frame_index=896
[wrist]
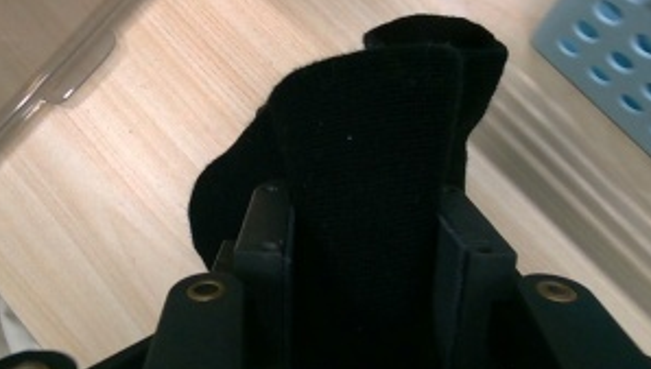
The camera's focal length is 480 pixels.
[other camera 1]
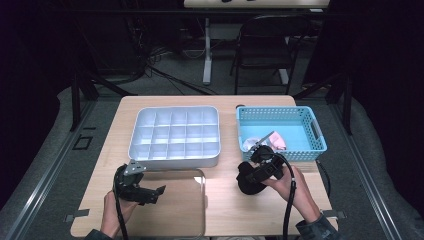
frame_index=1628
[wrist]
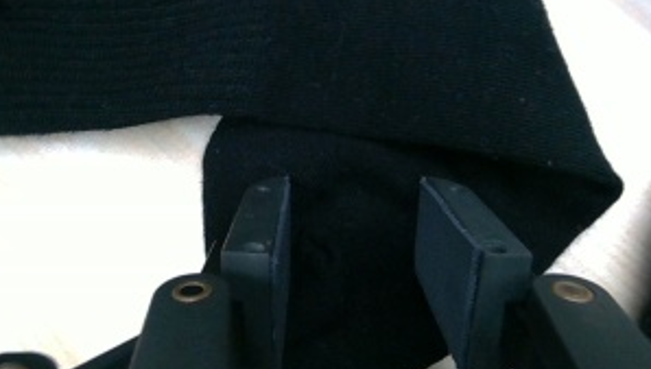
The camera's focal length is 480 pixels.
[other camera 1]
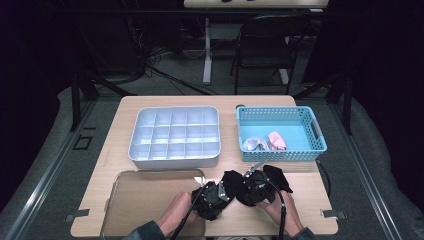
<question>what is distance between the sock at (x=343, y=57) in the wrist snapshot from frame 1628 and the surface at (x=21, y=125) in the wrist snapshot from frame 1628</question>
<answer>Best guess: 7.3 cm.</answer>
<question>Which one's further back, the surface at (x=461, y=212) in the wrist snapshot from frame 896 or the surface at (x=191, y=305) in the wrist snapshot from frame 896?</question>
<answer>My answer is the surface at (x=461, y=212) in the wrist snapshot from frame 896.</answer>
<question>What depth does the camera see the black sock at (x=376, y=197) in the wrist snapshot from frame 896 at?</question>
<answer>Roughly 8.4 cm from the viewpoint.</answer>
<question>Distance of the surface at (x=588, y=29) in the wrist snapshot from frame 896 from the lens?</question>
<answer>About 15.9 cm from the camera.</answer>
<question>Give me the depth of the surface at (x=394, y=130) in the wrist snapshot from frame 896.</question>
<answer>The surface at (x=394, y=130) in the wrist snapshot from frame 896 sits about 8.2 cm away.</answer>
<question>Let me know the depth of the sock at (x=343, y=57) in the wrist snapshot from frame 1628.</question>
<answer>9.7 cm from the camera.</answer>
